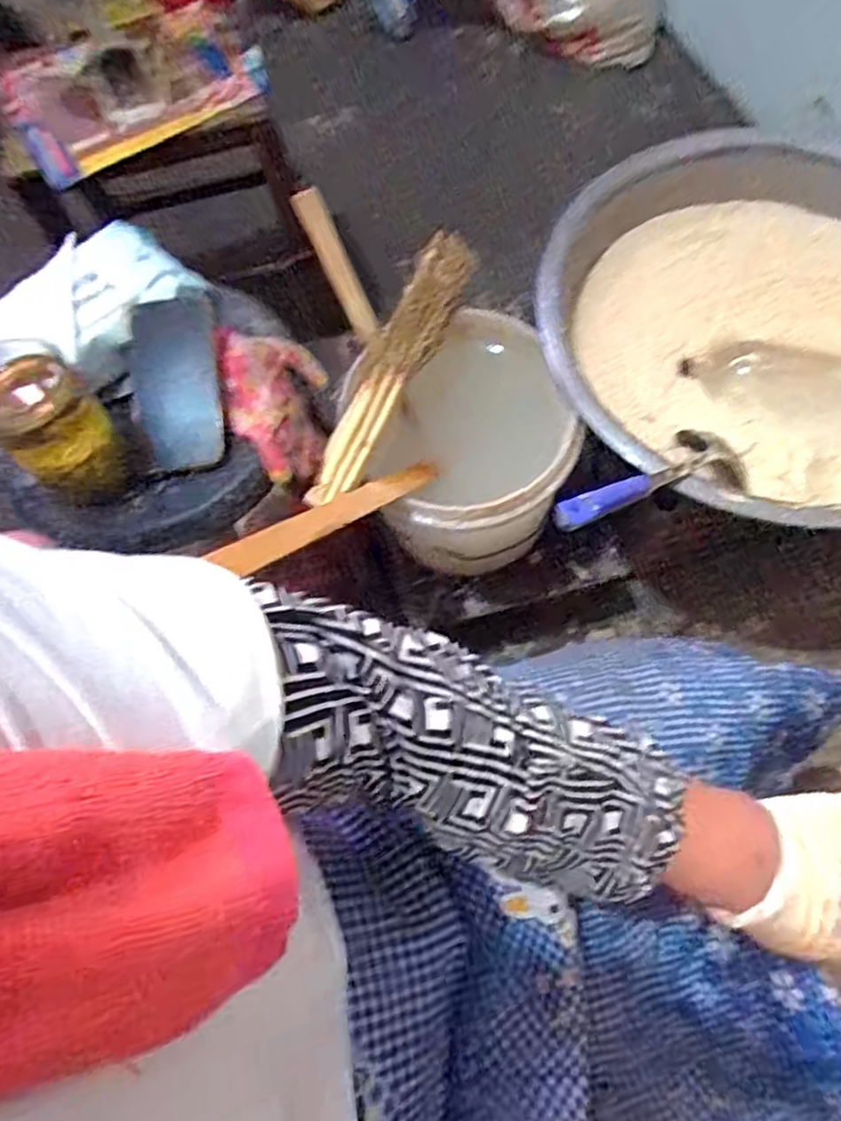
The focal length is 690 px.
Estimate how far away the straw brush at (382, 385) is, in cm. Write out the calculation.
Edge pixels: (464, 240), (311, 505)
Actual size parallel to the image plane ≈ 31.5 cm
Size in pixels = √((464 - 311)² + (505 - 240)²) = 306 px
Distance = focal length · actual size / size in pixels = 690 · 31.5 / 306 = 71.0 cm
